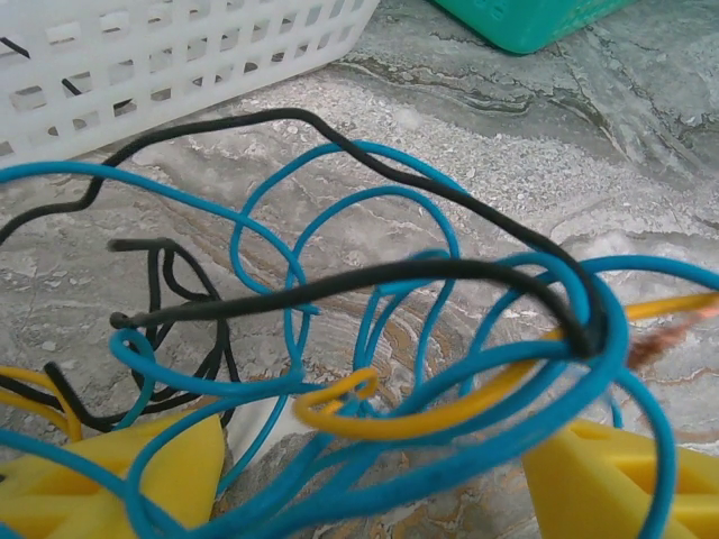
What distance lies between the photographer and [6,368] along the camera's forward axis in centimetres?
9.7

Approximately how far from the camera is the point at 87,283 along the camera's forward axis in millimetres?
112

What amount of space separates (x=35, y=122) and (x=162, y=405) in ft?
0.239

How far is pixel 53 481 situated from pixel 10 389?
1.71 inches

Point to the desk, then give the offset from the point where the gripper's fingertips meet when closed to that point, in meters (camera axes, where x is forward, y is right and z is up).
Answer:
(539, 168), offset (0.084, 0.069, 0.076)

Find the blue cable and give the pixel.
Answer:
(372, 147)

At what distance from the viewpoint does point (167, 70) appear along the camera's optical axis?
4.64 inches

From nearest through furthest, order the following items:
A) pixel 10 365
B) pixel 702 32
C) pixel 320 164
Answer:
pixel 10 365, pixel 320 164, pixel 702 32

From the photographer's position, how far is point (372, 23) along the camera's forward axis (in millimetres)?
210

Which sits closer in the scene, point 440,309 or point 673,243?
point 440,309

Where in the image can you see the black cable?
(337, 286)

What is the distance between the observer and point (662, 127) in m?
0.215

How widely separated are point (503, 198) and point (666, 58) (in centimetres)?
18.7

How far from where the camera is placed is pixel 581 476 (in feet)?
0.227

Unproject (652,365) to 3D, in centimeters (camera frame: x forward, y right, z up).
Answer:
(13.7, 9.0, -3.0)

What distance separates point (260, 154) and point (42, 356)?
3.38 inches

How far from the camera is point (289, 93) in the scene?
0.169 metres

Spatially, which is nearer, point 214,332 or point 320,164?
point 214,332

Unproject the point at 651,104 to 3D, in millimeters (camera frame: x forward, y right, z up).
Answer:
(225, 147, 85)

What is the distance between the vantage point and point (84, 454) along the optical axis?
2.80 inches

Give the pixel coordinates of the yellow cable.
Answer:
(404,426)
